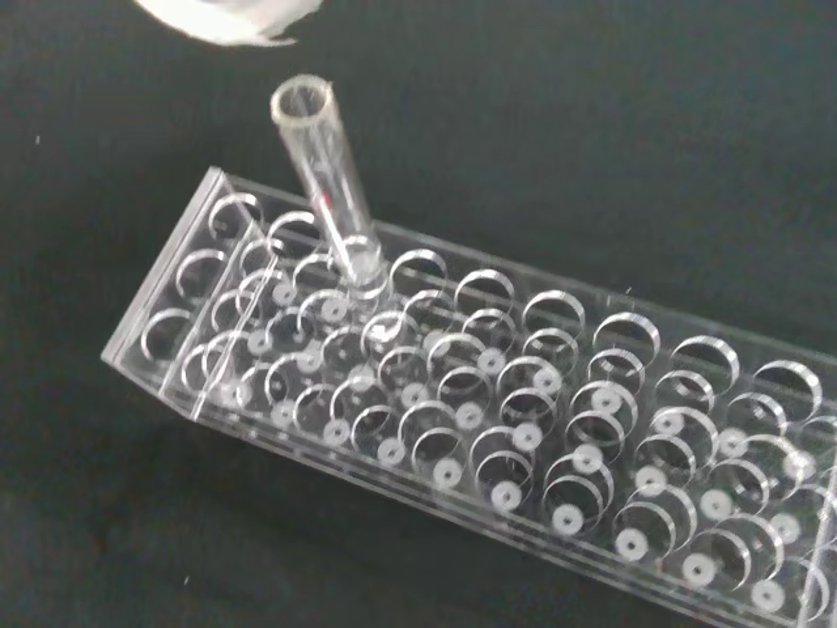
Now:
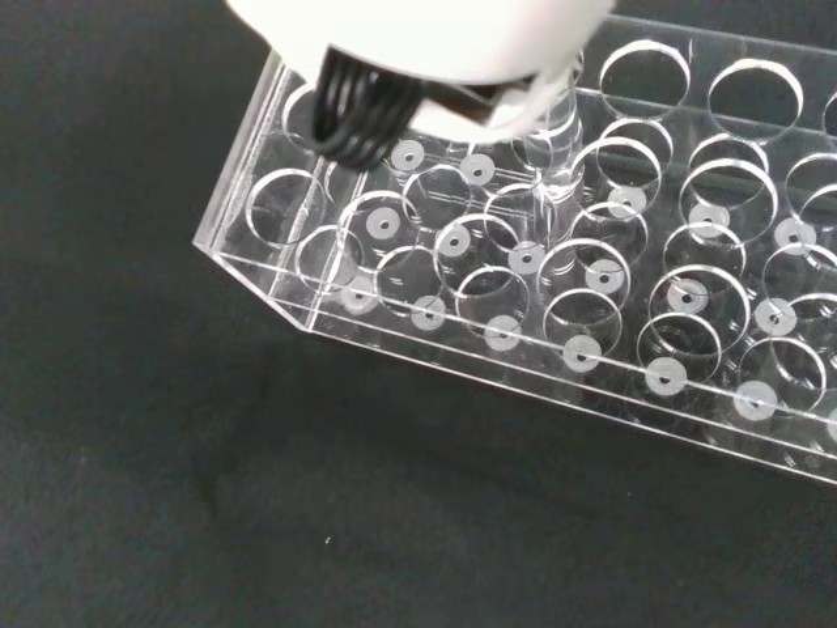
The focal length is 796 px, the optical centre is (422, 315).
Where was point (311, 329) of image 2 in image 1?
[196, 417]
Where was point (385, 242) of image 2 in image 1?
[260, 355]
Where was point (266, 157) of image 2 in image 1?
[160, 301]
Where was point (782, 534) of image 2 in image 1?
[511, 593]
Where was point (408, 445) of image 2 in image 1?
[257, 511]
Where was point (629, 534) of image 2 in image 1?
[406, 587]
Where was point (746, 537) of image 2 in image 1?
[486, 593]
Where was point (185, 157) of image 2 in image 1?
[117, 275]
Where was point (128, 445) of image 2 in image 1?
[44, 496]
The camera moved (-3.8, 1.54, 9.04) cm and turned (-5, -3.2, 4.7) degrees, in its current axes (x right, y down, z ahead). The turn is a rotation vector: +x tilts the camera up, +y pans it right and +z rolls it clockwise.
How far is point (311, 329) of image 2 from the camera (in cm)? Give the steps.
Same point in image 1: (196, 417)
Lens distortion: small
With the camera's turn undone = (196, 417) rotated by (5, 3.2, -4.7) degrees = (251, 362)
Shift in x = 251 - 311 = -60 px
Pixels from centre = 251 - 422 = -171 px
Depth = (focal length * move right - pixels from centre * move ahead) / shift = (796 * (-3.8) - (-171) * 9.04) / (-60) = (-3024.8 - (-1545.84)) / (-60) = -1478.96 / (-60) = 24.6 cm
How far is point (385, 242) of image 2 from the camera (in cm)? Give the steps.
Same point in image 1: (260, 355)
Lens distortion: small
With the camera's turn undone = (260, 355) rotated by (5, 3.2, -4.7) degrees = (307, 297)
Shift in x = 307 - 385 = -78 px
Pixels from centre = 307 - 422 = -115 px
Depth = (focal length * move right - pixels from centre * move ahead) / shift = (796 * (-3.8) - (-115) * 9.04) / (-78) = (-3024.8 - (-1039.6)) / (-78) = -1985.2 / (-78) = 25.5 cm
